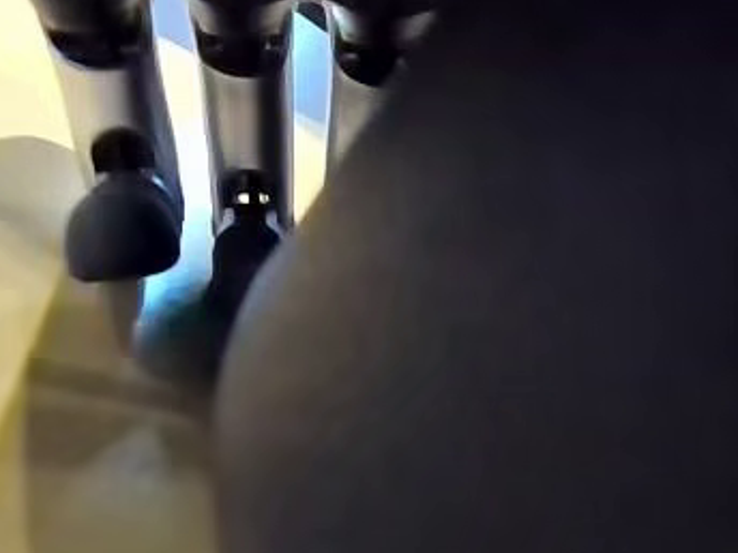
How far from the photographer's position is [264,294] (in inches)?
3.72

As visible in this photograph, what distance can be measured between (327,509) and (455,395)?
0.072 ft

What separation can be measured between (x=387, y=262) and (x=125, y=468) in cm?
5.0

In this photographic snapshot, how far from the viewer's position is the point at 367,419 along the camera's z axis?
0.244 feet

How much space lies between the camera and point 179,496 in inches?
3.62

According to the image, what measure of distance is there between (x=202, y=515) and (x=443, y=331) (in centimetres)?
4.8

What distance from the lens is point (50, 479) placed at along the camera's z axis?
0.270 ft

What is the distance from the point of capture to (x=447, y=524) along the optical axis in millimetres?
65

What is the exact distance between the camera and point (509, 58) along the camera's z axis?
6.0 cm

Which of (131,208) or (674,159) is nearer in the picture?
(674,159)

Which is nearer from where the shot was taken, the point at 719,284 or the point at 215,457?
the point at 719,284

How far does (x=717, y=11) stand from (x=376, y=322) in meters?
0.042

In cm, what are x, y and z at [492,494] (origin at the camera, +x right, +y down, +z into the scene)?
(1.2, 2.1, 6.2)

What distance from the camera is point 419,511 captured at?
0.220 feet

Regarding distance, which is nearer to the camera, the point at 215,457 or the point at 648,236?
the point at 648,236

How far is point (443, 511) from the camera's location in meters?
0.065

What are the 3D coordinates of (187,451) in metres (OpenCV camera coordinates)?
(-0.028, 0.027, 0.101)

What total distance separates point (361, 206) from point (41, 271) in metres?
0.072

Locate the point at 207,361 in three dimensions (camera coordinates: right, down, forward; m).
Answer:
(-0.030, 0.016, 0.122)

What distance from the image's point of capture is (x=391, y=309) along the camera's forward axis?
7.4 centimetres
